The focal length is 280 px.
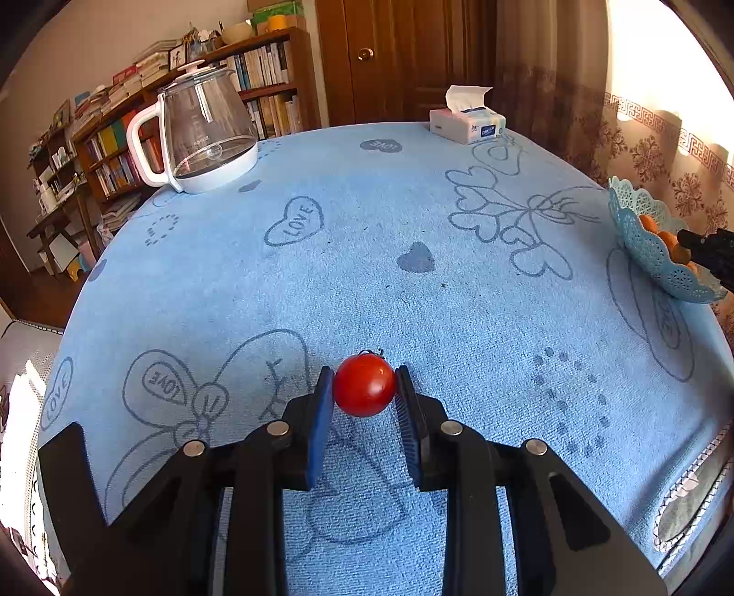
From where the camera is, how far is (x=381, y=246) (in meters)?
0.233

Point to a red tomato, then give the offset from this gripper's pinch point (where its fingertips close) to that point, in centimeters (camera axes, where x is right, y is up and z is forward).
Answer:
(365, 384), offset (0.1, 0.3, -2.3)

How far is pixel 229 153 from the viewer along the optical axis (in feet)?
1.105

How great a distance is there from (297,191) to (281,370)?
0.744 ft

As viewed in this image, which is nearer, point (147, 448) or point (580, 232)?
point (147, 448)

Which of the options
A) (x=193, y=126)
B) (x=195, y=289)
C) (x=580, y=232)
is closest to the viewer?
(x=195, y=289)

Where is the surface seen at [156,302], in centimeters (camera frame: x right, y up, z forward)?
(-18.7, 0.0, 20.4)

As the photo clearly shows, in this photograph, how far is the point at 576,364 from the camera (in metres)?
0.146

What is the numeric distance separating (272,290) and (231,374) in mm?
72

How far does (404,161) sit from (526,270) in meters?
0.236

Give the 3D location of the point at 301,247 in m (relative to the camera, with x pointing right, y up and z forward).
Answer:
(-0.055, 0.047, 0.238)

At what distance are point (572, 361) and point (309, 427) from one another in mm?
170

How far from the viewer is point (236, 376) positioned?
0.160 meters

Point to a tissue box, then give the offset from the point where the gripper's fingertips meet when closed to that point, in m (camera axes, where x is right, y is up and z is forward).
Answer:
[468, 124], offset (0.173, 0.331, 0.249)

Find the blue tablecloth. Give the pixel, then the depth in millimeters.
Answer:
(367, 257), 225 millimeters

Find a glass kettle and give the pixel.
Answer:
[207, 133]

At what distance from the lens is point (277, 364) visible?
16.5 cm

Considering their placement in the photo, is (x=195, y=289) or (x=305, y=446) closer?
(x=305, y=446)

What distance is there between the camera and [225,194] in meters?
0.324

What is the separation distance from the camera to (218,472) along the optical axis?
62mm

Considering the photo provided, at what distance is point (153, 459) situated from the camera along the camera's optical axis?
115mm
